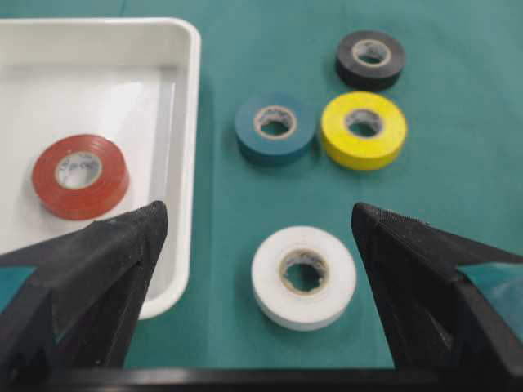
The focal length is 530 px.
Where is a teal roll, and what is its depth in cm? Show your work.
Location: (264, 147)
Endpoints: (235, 129), (315, 129)
Span in pixels = 315 - 235 = 80 px
Actual span ≈ 7.0 cm
Distance = focal length * actual span / span in pixels = 530 * 7.0 / 80 = 46.4 cm
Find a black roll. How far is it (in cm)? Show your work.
Location: (369, 56)
Endpoints: (336, 60), (404, 60)
Span in pixels = 404 - 336 = 68 px
Actual span ≈ 6.7 cm
Distance = focal length * actual span / span in pixels = 530 * 6.7 / 68 = 52.2 cm
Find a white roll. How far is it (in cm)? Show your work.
Location: (298, 310)
Endpoints: (303, 226), (303, 330)
Span in pixels = 330 - 226 = 104 px
Actual span ≈ 8.0 cm
Distance = focal length * actual span / span in pixels = 530 * 8.0 / 104 = 40.8 cm
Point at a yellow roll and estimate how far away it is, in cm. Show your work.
Location: (356, 151)
Endpoints: (322, 131), (406, 131)
Span in pixels = 406 - 322 = 84 px
Actual span ≈ 7.4 cm
Distance = focal length * actual span / span in pixels = 530 * 7.4 / 84 = 46.7 cm
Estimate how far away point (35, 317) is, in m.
0.090
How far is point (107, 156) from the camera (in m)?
0.439
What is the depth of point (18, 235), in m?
0.423
